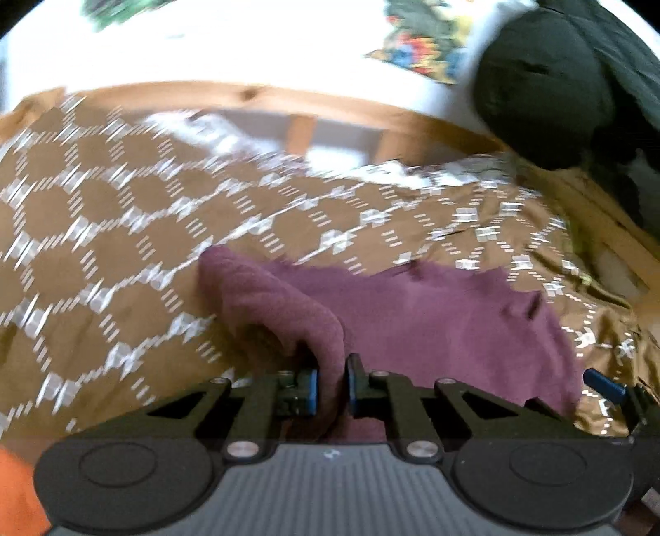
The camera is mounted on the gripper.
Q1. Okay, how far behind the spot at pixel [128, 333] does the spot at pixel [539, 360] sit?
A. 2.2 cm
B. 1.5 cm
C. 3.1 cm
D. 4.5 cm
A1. D. 4.5 cm

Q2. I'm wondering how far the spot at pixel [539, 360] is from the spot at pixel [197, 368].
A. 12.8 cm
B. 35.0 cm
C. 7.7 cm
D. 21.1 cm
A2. B. 35.0 cm

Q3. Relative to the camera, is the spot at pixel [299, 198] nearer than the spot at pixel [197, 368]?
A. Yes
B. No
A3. B. No

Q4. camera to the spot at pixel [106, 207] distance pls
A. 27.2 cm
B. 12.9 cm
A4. A. 27.2 cm

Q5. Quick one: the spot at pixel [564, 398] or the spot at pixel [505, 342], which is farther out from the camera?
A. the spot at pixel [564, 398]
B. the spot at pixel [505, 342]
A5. B. the spot at pixel [505, 342]

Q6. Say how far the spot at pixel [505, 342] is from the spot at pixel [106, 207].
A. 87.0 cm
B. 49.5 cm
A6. B. 49.5 cm

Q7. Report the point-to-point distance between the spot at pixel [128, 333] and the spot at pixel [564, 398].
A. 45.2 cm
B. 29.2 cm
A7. A. 45.2 cm

